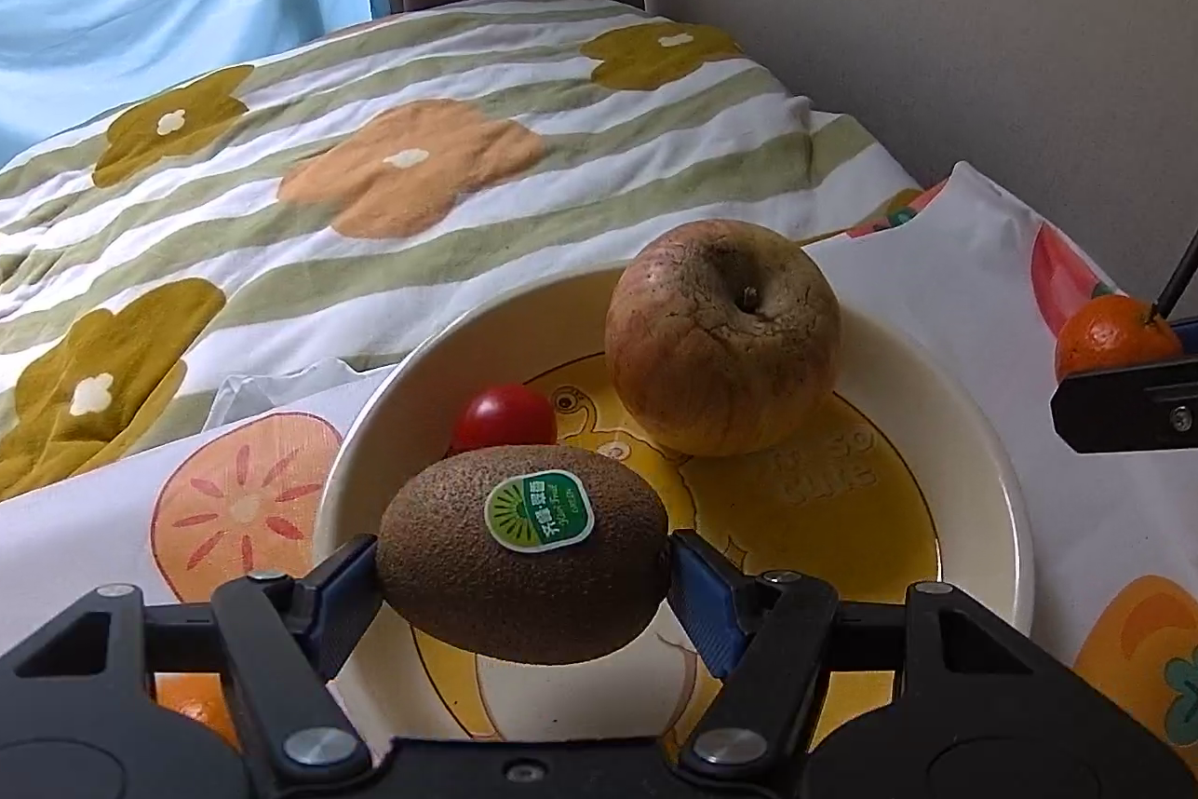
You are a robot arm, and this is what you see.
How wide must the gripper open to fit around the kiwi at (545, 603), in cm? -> ~6 centimeters
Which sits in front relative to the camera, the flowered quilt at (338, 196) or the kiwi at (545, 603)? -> the kiwi
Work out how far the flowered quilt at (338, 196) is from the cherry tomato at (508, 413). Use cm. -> ~56 centimeters
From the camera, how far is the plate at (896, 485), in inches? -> ~8 inches
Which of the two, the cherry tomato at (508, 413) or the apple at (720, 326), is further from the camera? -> the cherry tomato
